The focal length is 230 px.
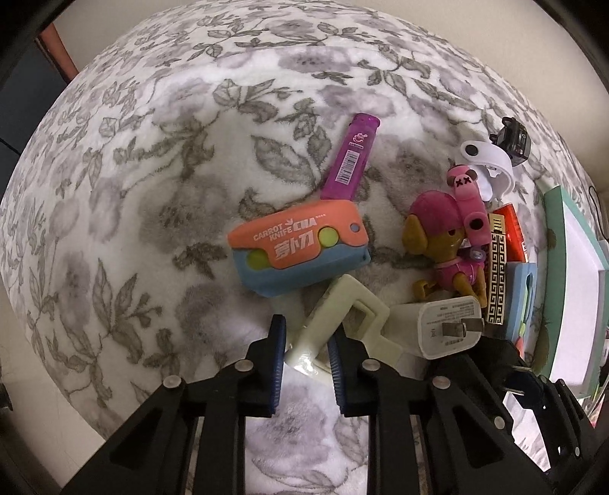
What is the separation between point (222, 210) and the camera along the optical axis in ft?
0.46

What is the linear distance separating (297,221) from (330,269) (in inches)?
1.19

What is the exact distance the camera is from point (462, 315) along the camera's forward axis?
0.09 metres

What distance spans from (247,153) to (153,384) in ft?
0.57

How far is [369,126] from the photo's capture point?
14.5cm

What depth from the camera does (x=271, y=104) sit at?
0.16 metres

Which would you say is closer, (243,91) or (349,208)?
(349,208)

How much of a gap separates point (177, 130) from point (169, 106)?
0.04 meters

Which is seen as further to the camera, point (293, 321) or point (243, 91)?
point (243, 91)

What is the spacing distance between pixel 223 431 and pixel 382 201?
14.9 cm

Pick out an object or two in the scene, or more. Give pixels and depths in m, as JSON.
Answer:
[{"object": "floral blanket", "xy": [152, 190], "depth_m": 0.142}, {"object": "purple tube", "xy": [352, 160], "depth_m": 0.137}, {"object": "cream plastic clip", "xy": [342, 316], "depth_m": 0.105}]

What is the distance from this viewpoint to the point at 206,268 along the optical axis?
134 mm

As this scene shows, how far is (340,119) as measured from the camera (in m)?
0.16

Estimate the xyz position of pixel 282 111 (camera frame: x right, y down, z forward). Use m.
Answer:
(-0.016, -0.118, 0.156)

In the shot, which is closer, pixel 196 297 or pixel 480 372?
pixel 480 372

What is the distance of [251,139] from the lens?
0.15 meters

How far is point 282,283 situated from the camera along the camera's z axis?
0.384ft

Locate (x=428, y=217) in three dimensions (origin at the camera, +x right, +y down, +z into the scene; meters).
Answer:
(0.068, -0.024, 0.113)
